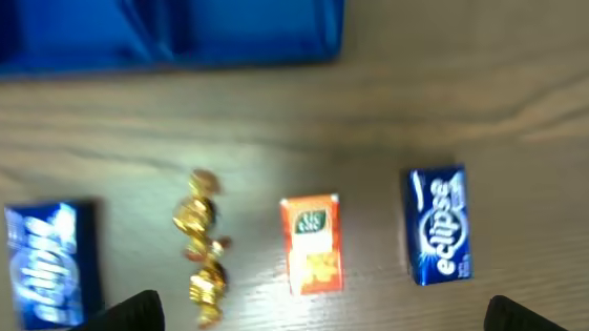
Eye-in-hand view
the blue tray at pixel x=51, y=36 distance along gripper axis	0.139 m
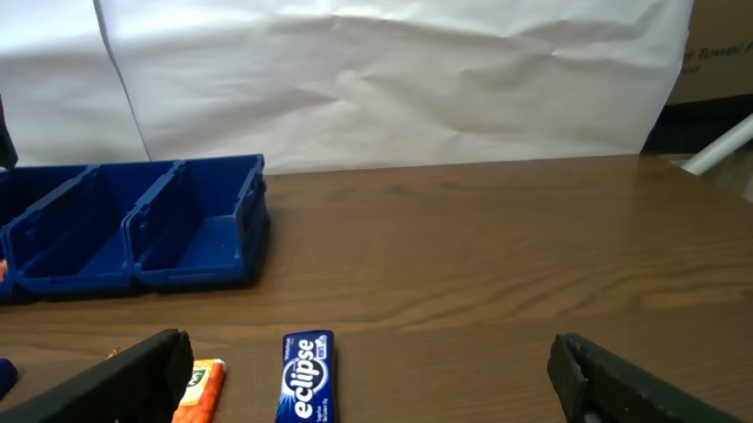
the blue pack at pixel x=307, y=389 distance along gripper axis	0.094 m
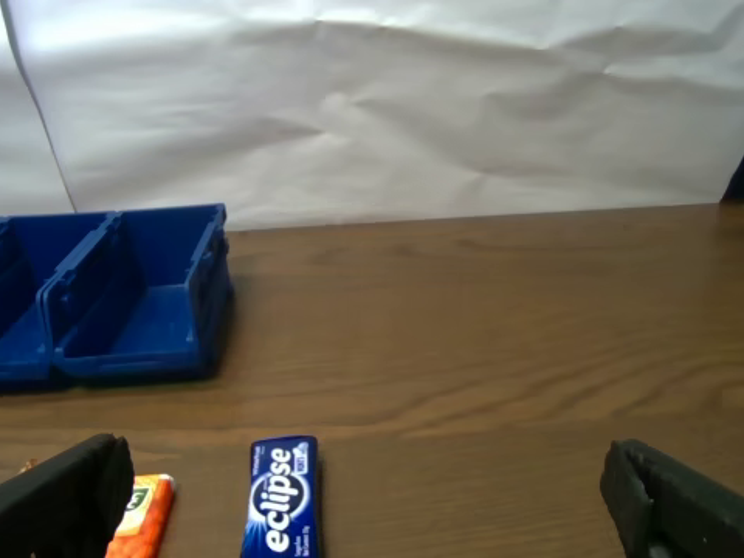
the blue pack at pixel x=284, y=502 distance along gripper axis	0.100 m
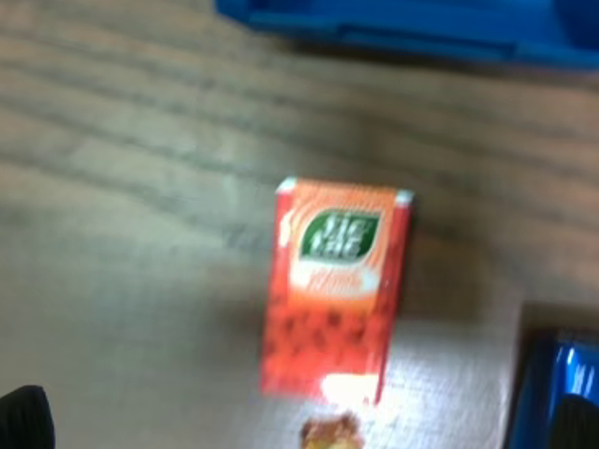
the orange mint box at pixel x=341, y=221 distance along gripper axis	0.066 m
